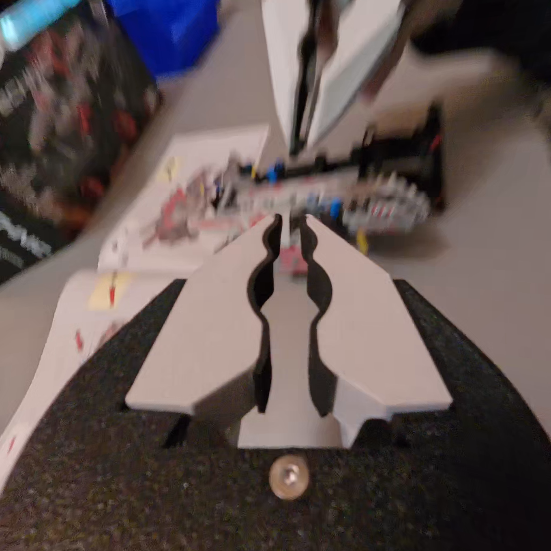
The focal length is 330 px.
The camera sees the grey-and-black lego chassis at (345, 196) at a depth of 190 mm.
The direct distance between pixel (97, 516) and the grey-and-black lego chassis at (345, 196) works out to 175 mm.
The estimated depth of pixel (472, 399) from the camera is 65 mm.
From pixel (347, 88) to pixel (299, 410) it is 173 mm.
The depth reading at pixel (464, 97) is 294 mm.
